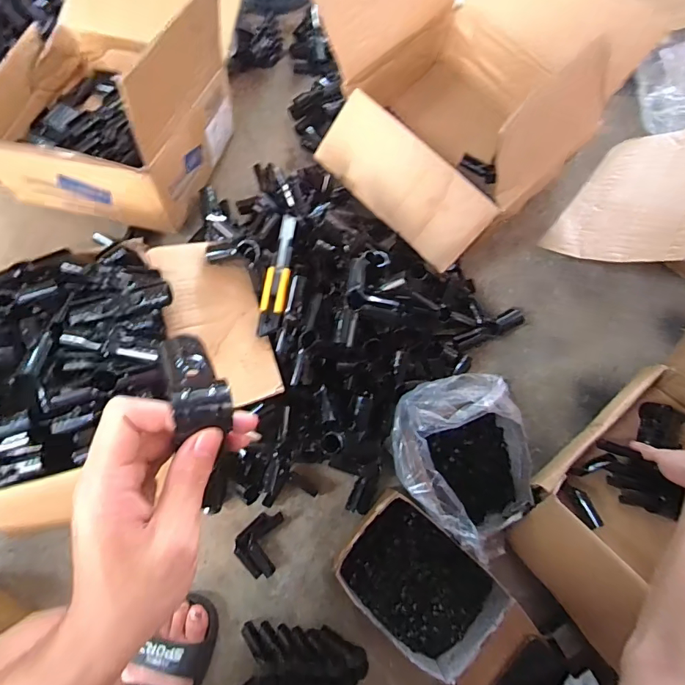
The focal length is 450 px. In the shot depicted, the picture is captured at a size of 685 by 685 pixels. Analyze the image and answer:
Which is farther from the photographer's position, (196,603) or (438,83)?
(438,83)

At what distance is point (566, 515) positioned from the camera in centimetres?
57.3

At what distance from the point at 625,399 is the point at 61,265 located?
825 mm

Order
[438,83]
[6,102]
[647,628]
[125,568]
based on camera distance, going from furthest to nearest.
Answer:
[438,83], [6,102], [647,628], [125,568]

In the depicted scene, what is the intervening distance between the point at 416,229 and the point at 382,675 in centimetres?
68.4

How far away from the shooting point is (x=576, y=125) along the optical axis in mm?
709

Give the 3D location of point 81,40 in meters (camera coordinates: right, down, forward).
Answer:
(-0.464, -0.538, 0.795)

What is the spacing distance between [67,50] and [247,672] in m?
1.059

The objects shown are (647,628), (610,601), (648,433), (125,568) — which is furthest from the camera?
(648,433)

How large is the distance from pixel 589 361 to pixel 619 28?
548 millimetres

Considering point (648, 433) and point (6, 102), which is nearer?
point (648, 433)

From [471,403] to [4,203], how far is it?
88.4cm

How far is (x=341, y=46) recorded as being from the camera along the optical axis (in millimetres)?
701

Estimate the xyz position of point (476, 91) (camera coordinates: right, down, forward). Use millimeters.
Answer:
(269, -504, 896)

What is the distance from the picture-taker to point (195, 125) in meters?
0.718

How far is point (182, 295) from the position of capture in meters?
0.641

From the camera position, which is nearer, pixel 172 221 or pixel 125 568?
pixel 125 568

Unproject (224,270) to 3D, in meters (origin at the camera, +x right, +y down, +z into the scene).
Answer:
(-0.180, -0.111, 0.683)

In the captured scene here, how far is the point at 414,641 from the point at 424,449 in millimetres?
264

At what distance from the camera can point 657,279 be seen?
78.8cm

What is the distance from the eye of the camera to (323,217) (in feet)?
2.168

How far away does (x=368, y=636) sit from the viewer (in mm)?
654

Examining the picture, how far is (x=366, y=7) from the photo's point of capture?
27.22 inches
